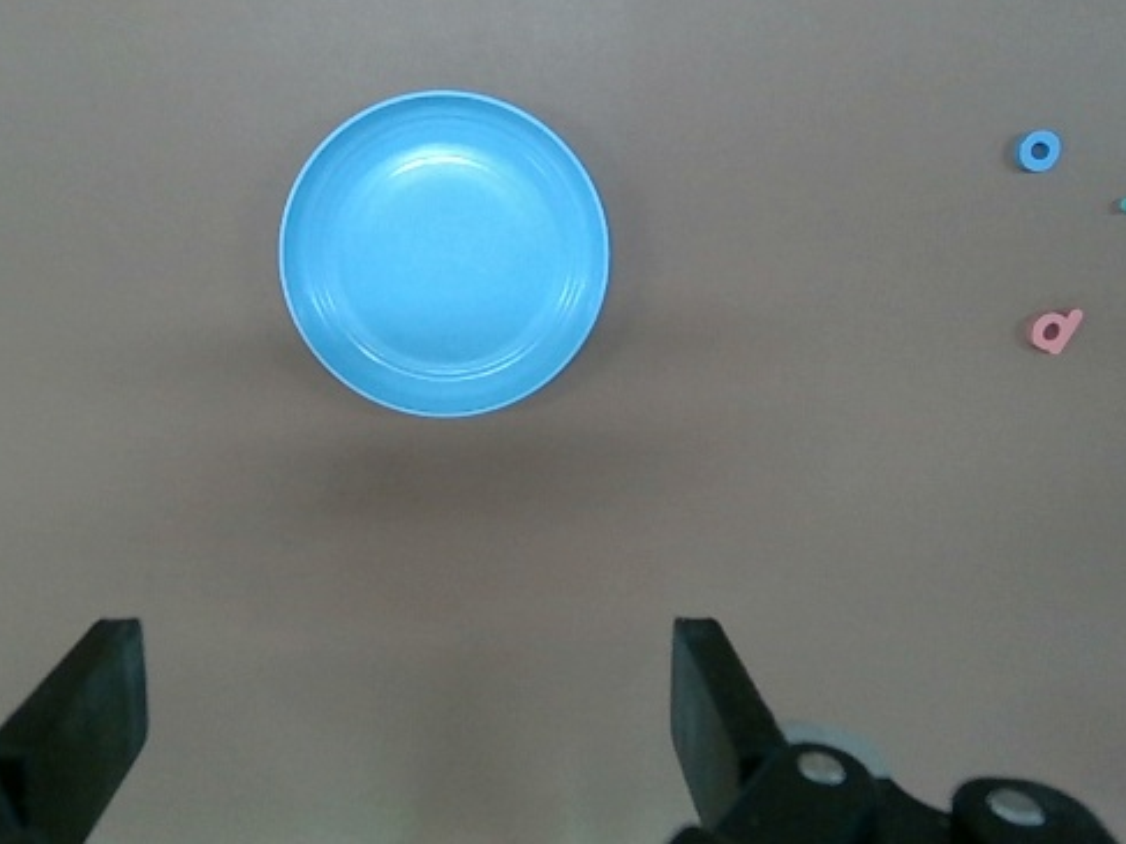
Query: I'm about to grab the blue plate. How wide is it, in cm? Answer in JSON.
Result: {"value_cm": 19.5}
Query: What's the depth to the blue plate, in cm? Answer in JSON.
Result: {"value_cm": 54.9}
